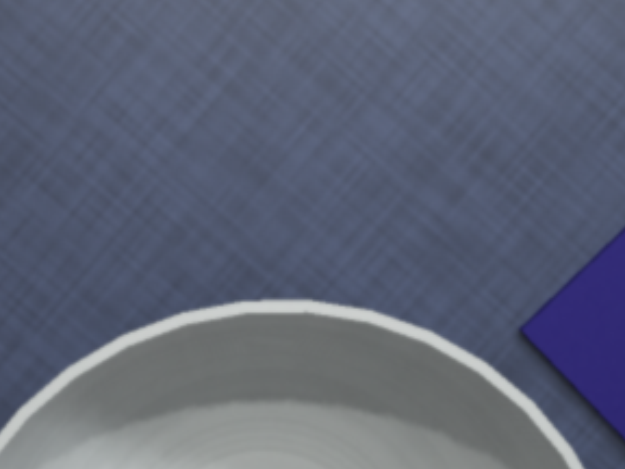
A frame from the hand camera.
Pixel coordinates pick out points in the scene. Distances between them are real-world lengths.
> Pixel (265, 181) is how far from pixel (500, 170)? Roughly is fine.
~8 cm
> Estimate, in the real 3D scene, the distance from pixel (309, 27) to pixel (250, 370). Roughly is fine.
~11 cm
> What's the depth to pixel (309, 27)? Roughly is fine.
~28 cm
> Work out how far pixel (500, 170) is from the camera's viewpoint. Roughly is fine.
~29 cm
